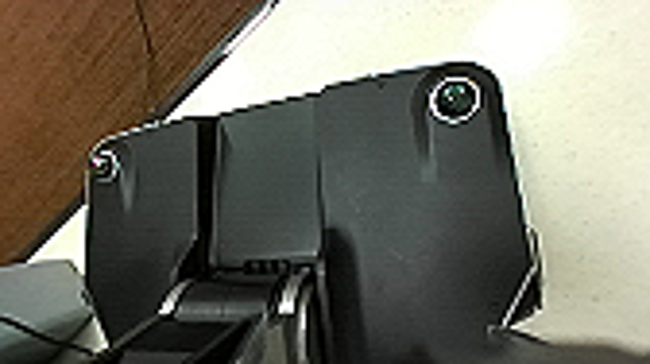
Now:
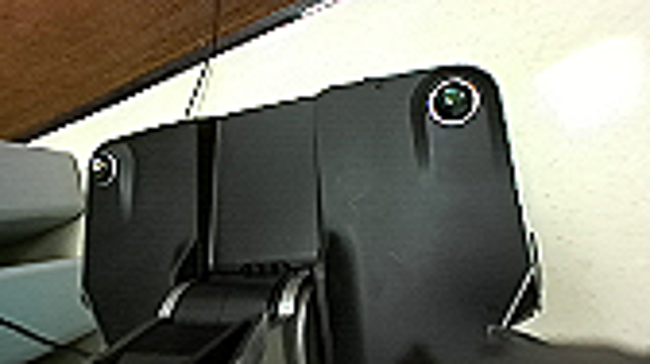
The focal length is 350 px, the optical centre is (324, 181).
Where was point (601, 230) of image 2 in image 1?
[568, 121]
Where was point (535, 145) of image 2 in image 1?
hidden
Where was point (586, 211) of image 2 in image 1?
[546, 110]
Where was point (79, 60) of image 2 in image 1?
[48, 170]
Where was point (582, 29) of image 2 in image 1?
out of view
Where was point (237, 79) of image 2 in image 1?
hidden
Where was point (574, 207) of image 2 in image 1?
[535, 111]
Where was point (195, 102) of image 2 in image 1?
hidden
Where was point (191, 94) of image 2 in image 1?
hidden
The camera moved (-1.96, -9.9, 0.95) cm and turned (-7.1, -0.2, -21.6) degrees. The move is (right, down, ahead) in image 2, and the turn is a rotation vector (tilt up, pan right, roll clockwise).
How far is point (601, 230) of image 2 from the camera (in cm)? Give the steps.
Same point in image 1: (568, 121)
Lens distortion: small
Corrected for the turn = (568, 121) rotated by (7.1, 0.2, 21.6) degrees = (586, 173)
Shift in y = 173 − 230 = -57 px
Pixels from centre = 173 − 181 = -8 px
Depth = (focal length × move down − pixels from centre × move ahead) ÷ shift = (350 × (-9.9) − (-8) × 0.95) ÷ (-57) = (-3465 − (-7.6)) ÷ (-57) = -3457.4 ÷ (-57) = 60.7 cm
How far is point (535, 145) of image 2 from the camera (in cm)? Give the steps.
Same point in image 1: hidden, so can't triangulate
Estimated depth ≈ 64.3 cm
